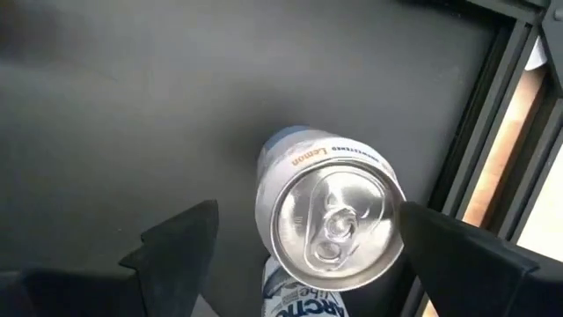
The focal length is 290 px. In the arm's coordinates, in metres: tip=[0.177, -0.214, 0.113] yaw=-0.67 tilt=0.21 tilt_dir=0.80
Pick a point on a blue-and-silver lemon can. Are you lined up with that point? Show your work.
Blue-and-silver lemon can: pixel (330, 216)
Spot straight below the gripper: (309, 205)
Offset right in the picture ≈ 0.008 m
Offset up in the picture ≈ -0.004 m
Picture right, in the arm's axes = (cos(yaw), sin(yaw)) = (cos(-0.67), sin(-0.67)) = (0.784, -0.621)
Picture up, in the arm's axes = (-sin(yaw), cos(yaw)) = (0.621, 0.784)
Move = offset right × picture right + offset up × picture up = 0.008 × (0.784, -0.621) + (-0.004) × (0.621, 0.784) = (0.004, -0.008) m
New position = tip + move = (0.177, -0.214) + (0.004, -0.008) = (0.181, -0.222) m
Distance to move = √(0.004² + (-0.008)²) = 0.009 m
Lined up (within 0.02 m)? 0.009 < 0.02, so yes
